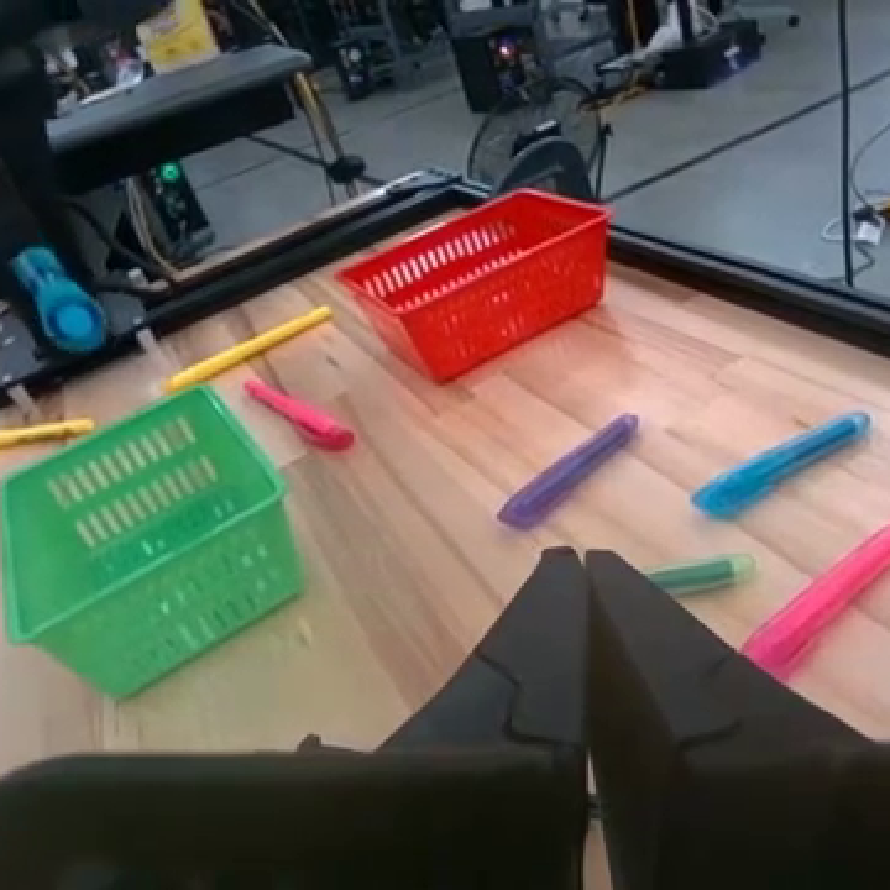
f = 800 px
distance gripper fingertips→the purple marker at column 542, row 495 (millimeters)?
250 millimeters
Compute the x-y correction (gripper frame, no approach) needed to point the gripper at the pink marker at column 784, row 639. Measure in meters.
right: 0.081 meters, down: 0.094 meters
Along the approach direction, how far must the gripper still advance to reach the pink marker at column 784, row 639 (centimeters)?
12.7 centimeters
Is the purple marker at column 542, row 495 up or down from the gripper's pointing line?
down
